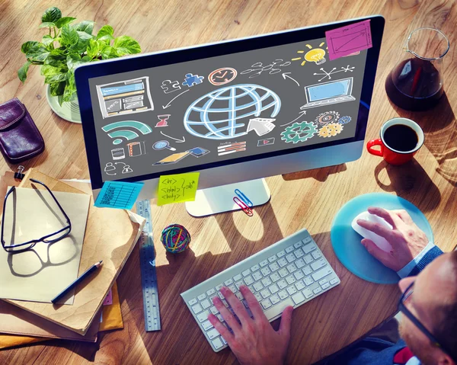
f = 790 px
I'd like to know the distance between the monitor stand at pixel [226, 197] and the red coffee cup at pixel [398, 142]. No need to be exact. 1 foot
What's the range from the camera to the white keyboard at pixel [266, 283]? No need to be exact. 5 feet
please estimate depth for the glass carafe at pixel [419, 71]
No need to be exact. 5 feet
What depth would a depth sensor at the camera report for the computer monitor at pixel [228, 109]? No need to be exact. 4 feet
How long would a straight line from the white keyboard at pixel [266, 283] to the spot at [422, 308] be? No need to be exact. 1 foot
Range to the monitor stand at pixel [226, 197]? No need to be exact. 5 feet
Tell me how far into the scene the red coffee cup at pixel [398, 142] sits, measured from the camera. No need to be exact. 5 feet
